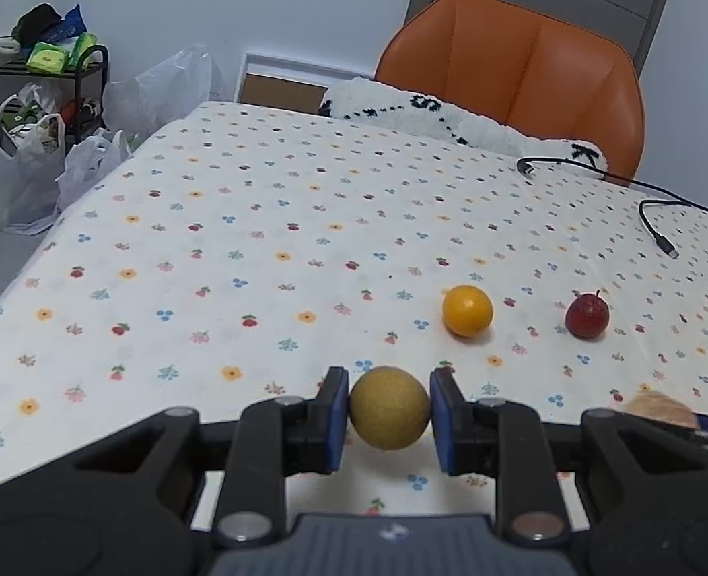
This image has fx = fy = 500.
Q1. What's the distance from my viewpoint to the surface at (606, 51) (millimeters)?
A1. About 743mm.

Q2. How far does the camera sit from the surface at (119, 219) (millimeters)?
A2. About 255mm.

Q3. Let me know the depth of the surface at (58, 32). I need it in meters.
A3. About 1.299m.

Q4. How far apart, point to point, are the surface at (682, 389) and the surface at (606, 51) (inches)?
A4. About 29.6in.

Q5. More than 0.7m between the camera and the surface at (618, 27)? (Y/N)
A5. Y.

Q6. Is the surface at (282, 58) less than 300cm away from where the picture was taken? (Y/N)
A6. Y.

